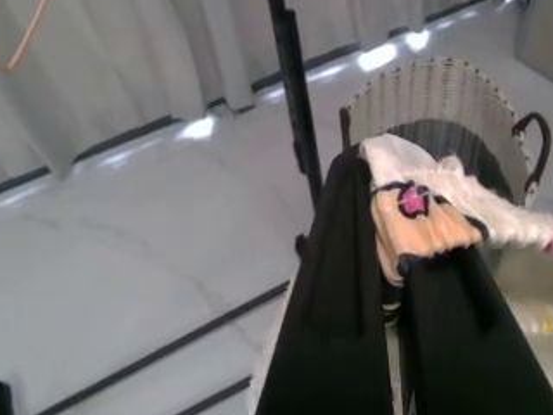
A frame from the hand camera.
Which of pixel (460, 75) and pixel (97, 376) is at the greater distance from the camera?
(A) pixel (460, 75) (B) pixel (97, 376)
(B) pixel (97, 376)
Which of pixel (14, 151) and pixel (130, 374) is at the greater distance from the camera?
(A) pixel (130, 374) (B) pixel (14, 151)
(B) pixel (14, 151)
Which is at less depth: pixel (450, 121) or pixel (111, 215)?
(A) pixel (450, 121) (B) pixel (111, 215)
(A) pixel (450, 121)
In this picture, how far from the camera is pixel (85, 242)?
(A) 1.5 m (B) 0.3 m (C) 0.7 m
(A) 1.5 m
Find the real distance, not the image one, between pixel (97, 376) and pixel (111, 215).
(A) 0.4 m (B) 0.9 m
(A) 0.4 m
